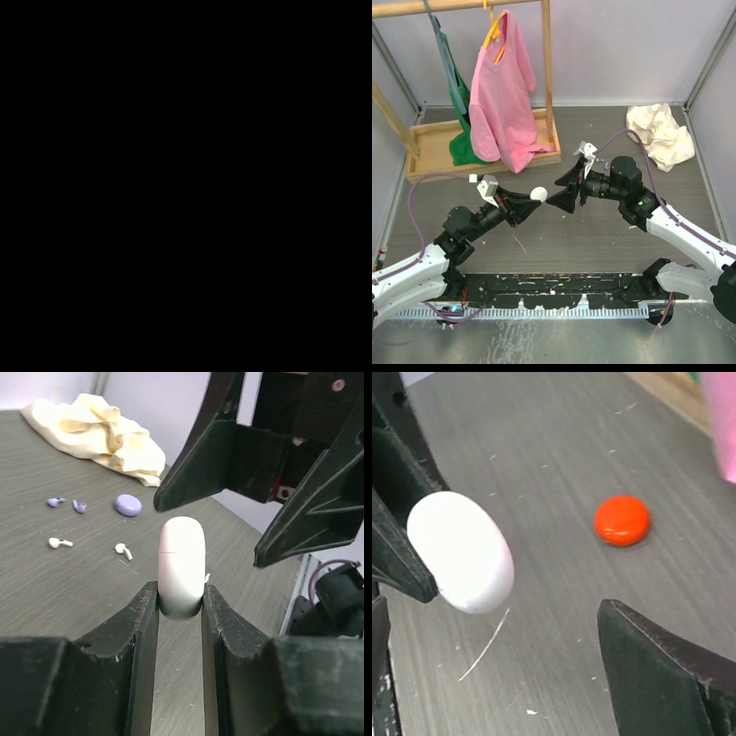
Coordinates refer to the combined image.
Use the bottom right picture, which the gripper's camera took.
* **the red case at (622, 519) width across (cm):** 5.0
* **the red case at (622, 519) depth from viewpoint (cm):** 40.1
